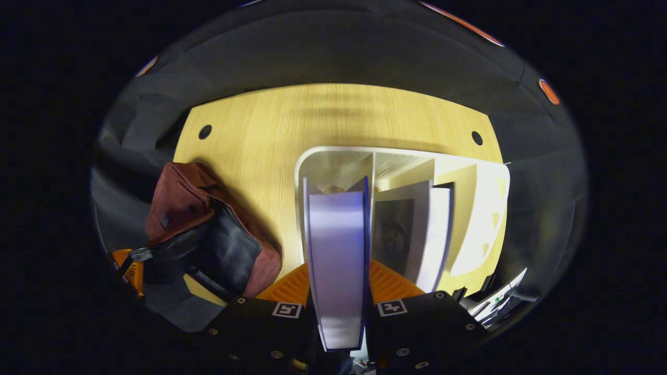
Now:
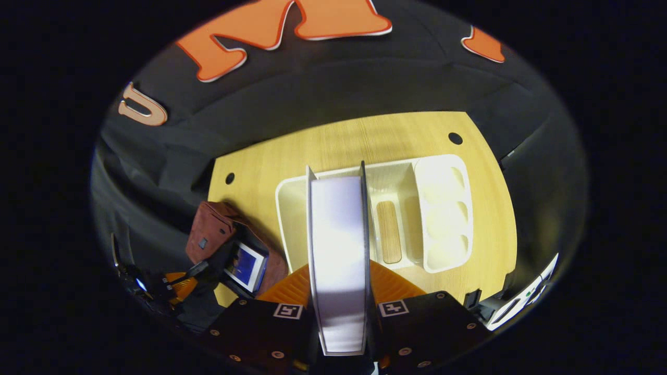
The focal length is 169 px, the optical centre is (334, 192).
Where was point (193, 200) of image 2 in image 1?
[157, 159]
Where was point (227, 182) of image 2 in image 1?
[201, 137]
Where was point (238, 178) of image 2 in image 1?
[216, 133]
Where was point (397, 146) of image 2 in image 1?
[423, 128]
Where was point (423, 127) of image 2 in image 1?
[449, 116]
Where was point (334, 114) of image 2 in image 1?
[367, 74]
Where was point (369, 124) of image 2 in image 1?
[395, 96]
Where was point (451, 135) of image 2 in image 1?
[471, 133]
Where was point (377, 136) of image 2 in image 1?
[403, 112]
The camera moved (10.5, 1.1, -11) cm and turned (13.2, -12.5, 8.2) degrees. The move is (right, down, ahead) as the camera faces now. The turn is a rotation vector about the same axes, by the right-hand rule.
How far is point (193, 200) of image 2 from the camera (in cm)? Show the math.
Match in image 1: (157, 159)
Lens distortion: too large to triangulate
Depth ≈ 61.5 cm
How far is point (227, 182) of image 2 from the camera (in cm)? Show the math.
Match in image 1: (201, 137)
Lens distortion: too large to triangulate
Depth ≈ 60.2 cm
